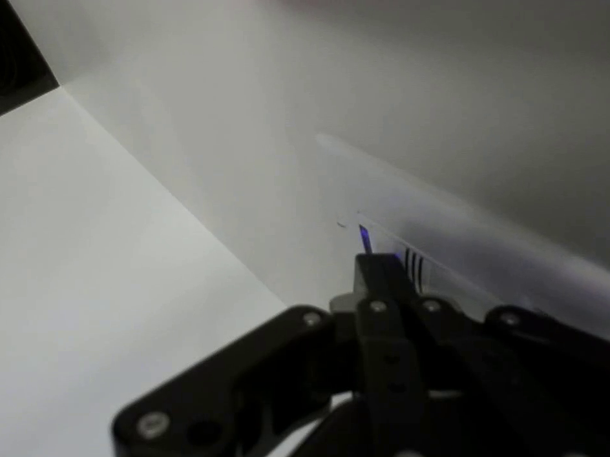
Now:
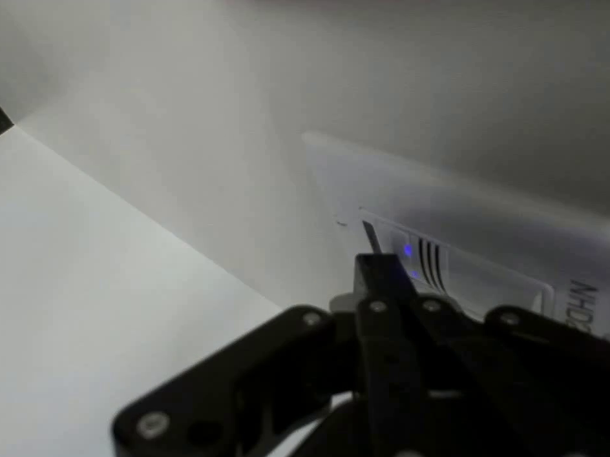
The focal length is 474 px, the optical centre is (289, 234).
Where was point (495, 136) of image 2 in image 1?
[482, 162]
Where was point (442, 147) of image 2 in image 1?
[436, 166]
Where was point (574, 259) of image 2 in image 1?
[538, 287]
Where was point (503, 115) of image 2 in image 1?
[489, 144]
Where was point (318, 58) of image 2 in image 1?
[338, 67]
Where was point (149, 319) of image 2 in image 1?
[154, 290]
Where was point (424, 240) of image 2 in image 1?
[410, 250]
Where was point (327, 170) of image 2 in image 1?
[335, 172]
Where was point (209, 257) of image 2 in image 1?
[221, 241]
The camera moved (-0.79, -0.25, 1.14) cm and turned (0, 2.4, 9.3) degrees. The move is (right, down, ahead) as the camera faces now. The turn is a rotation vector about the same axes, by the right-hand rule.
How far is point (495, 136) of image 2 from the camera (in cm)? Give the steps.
Match in image 1: (482, 162)
Lens distortion: small
Without the rotation = (482, 162) rotated by (0, -2.4, -9.3) degrees = (445, 135)
Shift in x = 445 − 495 = -50 px
Pixels from centre = 445 − 289 = 156 px
Depth = (focal length × move right − pixels from centre × move ahead) / shift = (474 × (-0.79) − 156 × 1.14) / (-50) = (-374.46 − 177.84) / (-50) = -552.3 / (-50) = 11.0 cm
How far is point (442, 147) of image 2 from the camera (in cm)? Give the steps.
Match in image 1: (436, 166)
Lens distortion: small
Without the rotation = (436, 166) rotated by (0, -2.4, -9.3) degrees = (402, 146)
Shift in x = 402 − 442 = -40 px
Pixels from centre = 402 − 289 = 113 px
Depth = (focal length × move right − pixels from centre × move ahead) / shift = (474 × (-0.79) − 113 × 1.14) / (-40) = (-374.46 − 128.82) / (-40) = -503.28 / (-40) = 12.6 cm
